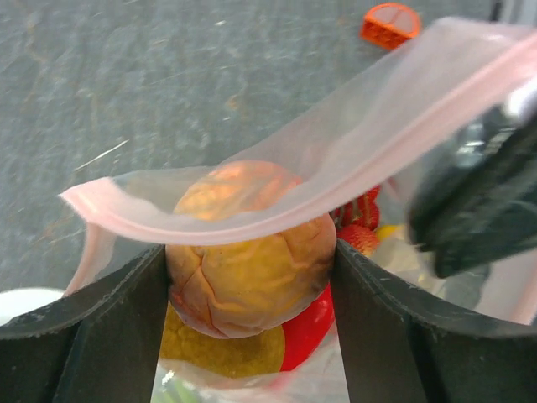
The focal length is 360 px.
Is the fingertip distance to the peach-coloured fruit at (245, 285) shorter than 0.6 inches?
no

